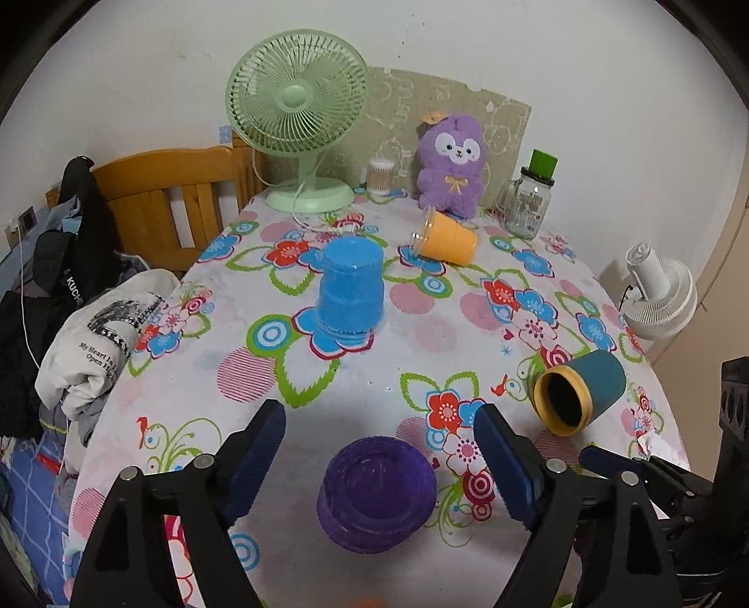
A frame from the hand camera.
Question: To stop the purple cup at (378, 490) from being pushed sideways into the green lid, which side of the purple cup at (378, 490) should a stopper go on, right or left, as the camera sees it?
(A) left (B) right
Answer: (B)

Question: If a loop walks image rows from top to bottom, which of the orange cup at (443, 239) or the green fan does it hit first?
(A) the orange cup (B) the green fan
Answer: (B)

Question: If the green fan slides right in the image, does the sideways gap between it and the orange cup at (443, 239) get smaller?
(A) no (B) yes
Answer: (B)

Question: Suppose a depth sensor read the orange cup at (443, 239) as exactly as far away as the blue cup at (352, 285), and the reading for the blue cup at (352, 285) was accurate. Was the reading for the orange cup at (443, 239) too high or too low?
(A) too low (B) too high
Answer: (A)

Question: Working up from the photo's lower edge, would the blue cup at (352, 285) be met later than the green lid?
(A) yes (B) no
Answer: (B)

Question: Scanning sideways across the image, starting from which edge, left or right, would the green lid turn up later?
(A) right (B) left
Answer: (B)

